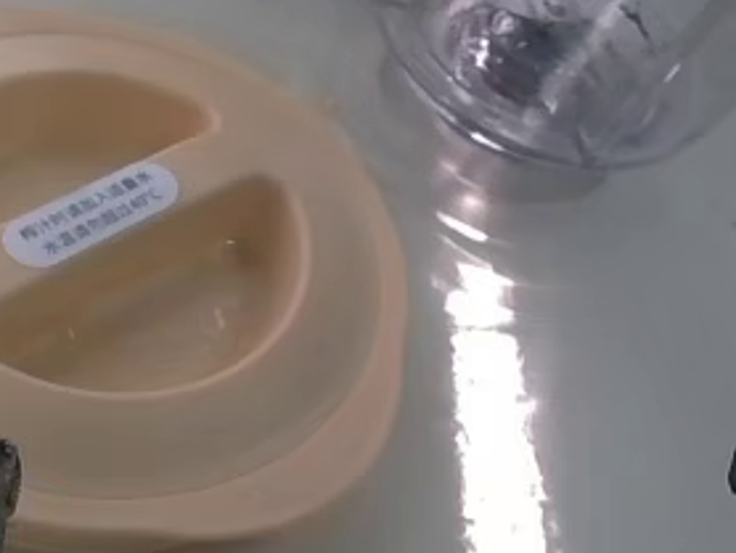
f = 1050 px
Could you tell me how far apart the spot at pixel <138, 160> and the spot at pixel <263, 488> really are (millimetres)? about 89 millimetres
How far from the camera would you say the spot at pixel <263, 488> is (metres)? about 0.19 metres
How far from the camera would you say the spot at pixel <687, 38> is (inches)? about 10 inches
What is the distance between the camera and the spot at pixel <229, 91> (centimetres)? about 25 centimetres
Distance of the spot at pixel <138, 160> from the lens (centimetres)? about 24 centimetres
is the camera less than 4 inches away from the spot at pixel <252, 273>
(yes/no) no
